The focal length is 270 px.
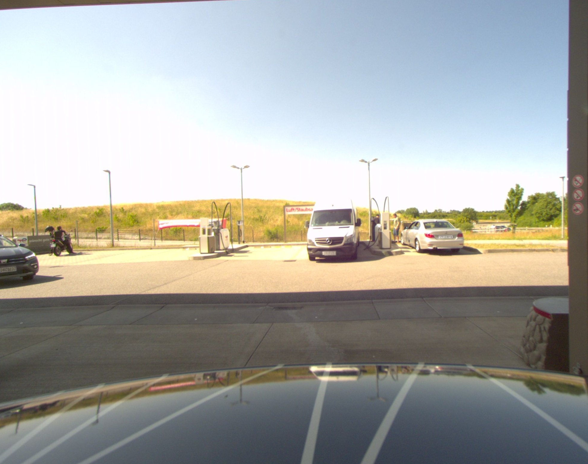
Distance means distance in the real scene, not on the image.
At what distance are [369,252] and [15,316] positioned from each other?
11.1m

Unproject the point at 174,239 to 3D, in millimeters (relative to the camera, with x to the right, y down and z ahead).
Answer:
(-14479, 881, 36301)

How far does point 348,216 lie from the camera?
39.7ft

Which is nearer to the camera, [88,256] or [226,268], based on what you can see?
[226,268]

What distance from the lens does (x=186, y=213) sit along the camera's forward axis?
159ft

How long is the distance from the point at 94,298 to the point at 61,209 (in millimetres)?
55610

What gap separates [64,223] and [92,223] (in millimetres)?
4388

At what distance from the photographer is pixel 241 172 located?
18016 millimetres

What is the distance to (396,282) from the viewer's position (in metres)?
6.93

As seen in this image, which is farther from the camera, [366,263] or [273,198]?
[273,198]

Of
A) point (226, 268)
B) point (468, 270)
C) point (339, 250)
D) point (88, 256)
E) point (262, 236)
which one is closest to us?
point (468, 270)

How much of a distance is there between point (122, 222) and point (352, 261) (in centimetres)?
4465

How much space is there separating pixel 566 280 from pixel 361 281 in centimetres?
522

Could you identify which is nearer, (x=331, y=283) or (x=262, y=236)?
(x=331, y=283)

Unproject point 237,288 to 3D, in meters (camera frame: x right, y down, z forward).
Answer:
(-1.42, 1.48, 7.51)

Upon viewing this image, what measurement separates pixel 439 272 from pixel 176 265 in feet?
33.1

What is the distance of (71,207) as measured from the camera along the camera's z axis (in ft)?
180

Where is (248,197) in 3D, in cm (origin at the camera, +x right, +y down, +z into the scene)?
(-1054, -845, 6889)

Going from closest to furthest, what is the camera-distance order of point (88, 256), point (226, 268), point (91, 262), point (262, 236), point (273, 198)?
1. point (226, 268)
2. point (91, 262)
3. point (88, 256)
4. point (262, 236)
5. point (273, 198)

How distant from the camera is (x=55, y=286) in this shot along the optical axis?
916 cm

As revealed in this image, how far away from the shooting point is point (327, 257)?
9956mm

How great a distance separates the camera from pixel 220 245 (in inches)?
561

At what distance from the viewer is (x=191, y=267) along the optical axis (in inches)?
446
